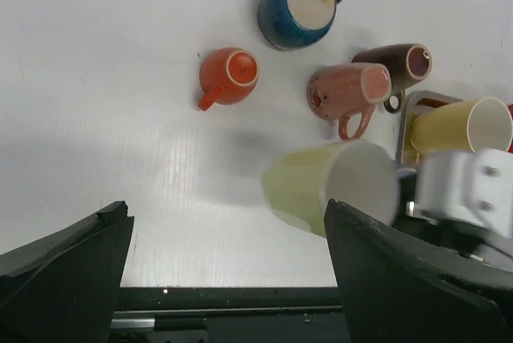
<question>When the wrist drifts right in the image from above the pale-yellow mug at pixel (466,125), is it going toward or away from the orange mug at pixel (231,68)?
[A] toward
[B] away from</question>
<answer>B</answer>
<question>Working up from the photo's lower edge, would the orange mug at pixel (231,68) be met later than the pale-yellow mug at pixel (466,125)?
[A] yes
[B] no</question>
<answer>A</answer>
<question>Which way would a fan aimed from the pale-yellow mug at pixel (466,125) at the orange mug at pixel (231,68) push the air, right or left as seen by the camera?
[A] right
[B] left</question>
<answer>B</answer>
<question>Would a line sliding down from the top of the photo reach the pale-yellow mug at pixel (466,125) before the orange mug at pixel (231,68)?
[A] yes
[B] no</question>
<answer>B</answer>
